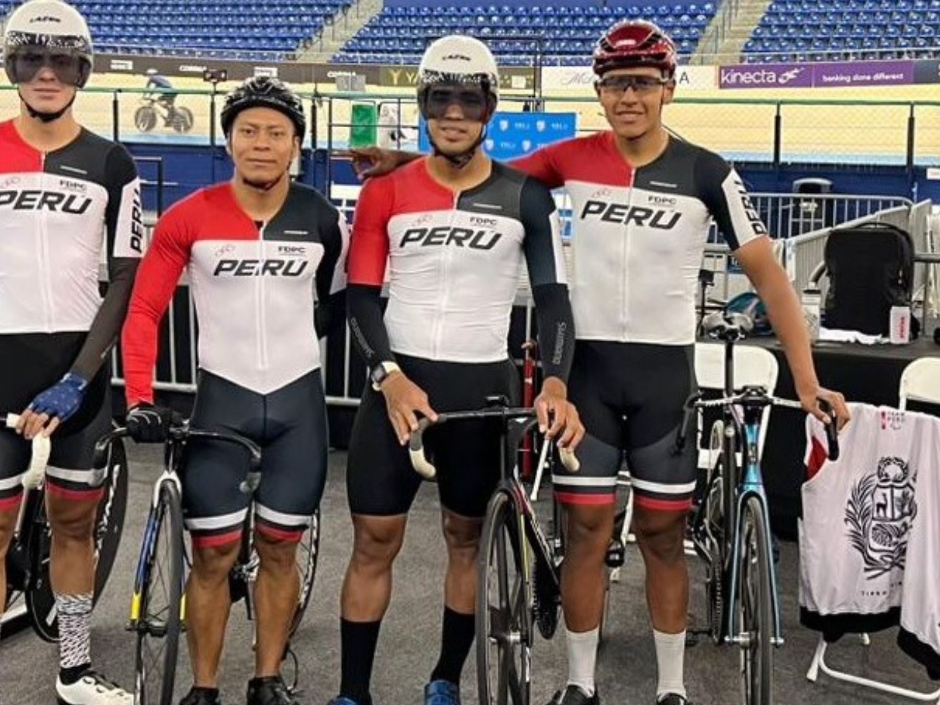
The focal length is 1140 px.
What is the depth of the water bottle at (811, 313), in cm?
473.4
